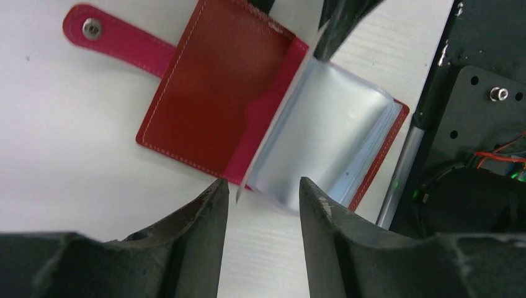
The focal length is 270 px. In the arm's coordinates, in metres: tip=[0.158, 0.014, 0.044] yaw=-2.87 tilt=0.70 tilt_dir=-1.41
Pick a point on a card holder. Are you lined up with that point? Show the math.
Card holder: at (210, 99)
Spot straight below the gripper: (259, 168)
Offset right in the picture ~ -0.031 m
Offset up in the picture ~ 0.046 m
Picture right, in the arm's axes = (cos(yaw), sin(yaw)) = (cos(-2.87), sin(-2.87)) = (-0.963, -0.268)
Picture up, in the arm's axes = (-sin(yaw), cos(yaw)) = (0.268, -0.963)
Move = offset right * picture right + offset up * picture up = -0.031 * (-0.963, -0.268) + 0.046 * (0.268, -0.963) = (0.042, -0.036) m
New position = tip + move = (0.158, 0.014) + (0.042, -0.036) = (0.200, -0.022) m
Length of the move = sqrt(0.042**2 + (-0.036)**2) = 0.055 m
Lined up (within 0.02 m)? 0.055 >= 0.02, so no
